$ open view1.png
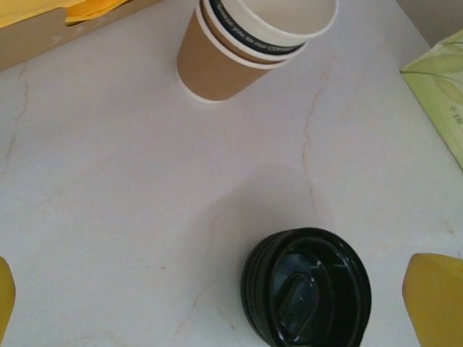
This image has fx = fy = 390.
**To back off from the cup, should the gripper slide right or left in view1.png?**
left

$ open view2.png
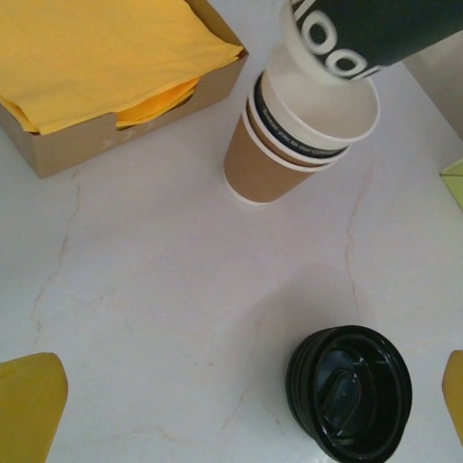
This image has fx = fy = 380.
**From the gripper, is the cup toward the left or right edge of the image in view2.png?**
right

